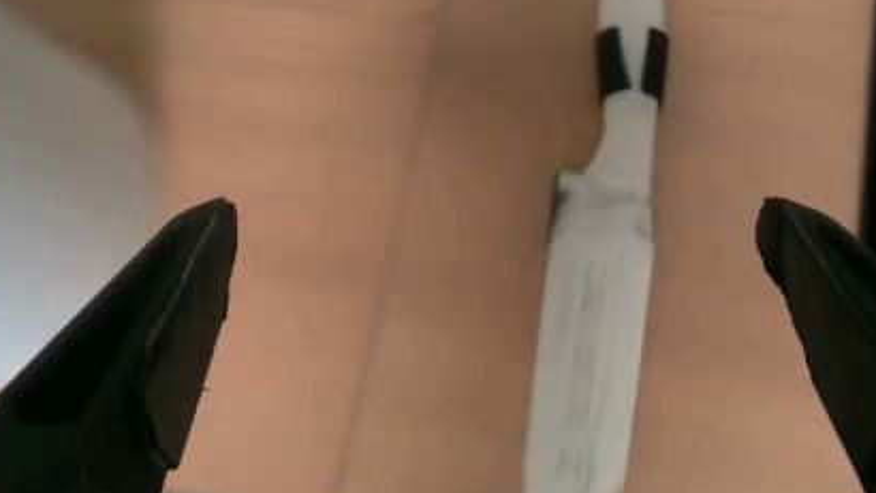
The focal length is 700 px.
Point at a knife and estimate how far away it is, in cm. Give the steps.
Pixel: (603, 278)
Opposite edges: (547, 250), (653, 262)
Apparent size = sqrt((653 - 547)**2 + (262 - 250)**2) = 107 px
Real size ~ 4.6 cm
Distance = focal length * real size / apparent size = 700 * 4.6 / 107 = 30.1 cm
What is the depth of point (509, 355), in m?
0.309
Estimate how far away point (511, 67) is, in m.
0.346
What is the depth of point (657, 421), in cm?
29.5
